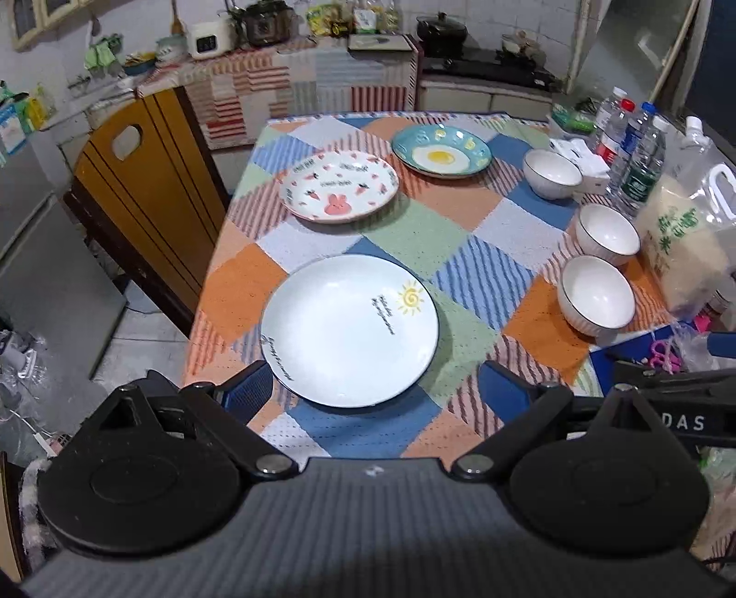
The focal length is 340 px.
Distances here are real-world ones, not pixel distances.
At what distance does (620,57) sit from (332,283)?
2.519 meters

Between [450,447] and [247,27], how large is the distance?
1.857 meters

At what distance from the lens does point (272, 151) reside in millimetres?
688

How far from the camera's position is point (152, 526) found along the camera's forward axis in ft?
0.117

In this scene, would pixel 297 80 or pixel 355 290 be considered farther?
pixel 297 80

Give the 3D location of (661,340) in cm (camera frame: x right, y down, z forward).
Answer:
(44.0, 8.7, 37.9)

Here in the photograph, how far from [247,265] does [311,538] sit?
19.02 inches

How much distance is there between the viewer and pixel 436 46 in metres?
1.393

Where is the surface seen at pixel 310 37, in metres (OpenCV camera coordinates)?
(-0.321, -1.265, 1.416)

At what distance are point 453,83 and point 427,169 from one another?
1.118 metres

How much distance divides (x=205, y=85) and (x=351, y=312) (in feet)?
4.883

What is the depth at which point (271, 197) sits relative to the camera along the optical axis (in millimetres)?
585

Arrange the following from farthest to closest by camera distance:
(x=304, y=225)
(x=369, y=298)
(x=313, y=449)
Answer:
(x=304, y=225), (x=369, y=298), (x=313, y=449)

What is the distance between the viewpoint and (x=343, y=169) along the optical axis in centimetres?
61.1

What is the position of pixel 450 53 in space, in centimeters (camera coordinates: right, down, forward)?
(38.8, -115.4, 141.0)

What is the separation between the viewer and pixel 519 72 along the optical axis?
53.72 inches

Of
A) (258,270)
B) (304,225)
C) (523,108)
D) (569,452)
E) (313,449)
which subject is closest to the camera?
(569,452)

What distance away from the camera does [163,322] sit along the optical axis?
130.5 cm

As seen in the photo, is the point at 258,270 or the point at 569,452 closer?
the point at 569,452

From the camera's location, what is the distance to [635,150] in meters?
0.463

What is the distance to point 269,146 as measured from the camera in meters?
0.701

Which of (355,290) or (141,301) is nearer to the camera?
(355,290)

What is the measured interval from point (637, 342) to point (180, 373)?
1.416 meters
